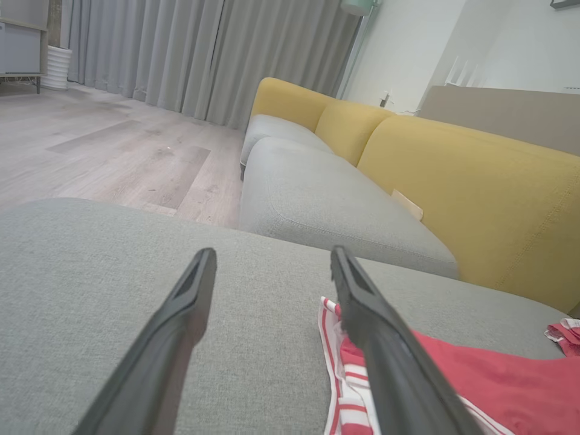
(1) the depth at pixel (x=89, y=80) in m? Reply in plain English.
Solution: The depth of pixel (x=89, y=80) is 3.27 m.
(2) Could you figure out which of pixel (x=107, y=84) and pixel (x=579, y=214) is farther away? Reply in plain English.
Solution: Of pixel (x=107, y=84) and pixel (x=579, y=214), the one with the larger depth is pixel (x=107, y=84).
(3) If you stretched a string from pixel (x=579, y=214) straight to pixel (x=343, y=147), how long would it be in m? Reply in plain English.
Solution: Pixel (x=343, y=147) lies at a distance from pixel (x=579, y=214) of about 1.40 m.
(4) I want to know how far pixel (x=335, y=116) is from the camera. Use m. Reply in plain English.
Solution: The depth of pixel (x=335, y=116) is 2.37 m.
(5) Estimate the distance between the camera and pixel (x=109, y=41). Use m. Reply in plain English.
Solution: The range from the camera to pixel (x=109, y=41) is 3.15 m.
(6) From where this photo was taken, how far away is pixel (x=318, y=202) in m? Reply in plain English.
Solution: Pixel (x=318, y=202) is at a depth of 0.78 m.
(7) depth of pixel (x=343, y=147)
Use m. Reply in plain English.
Solution: The range from the camera to pixel (x=343, y=147) is 1.98 m.
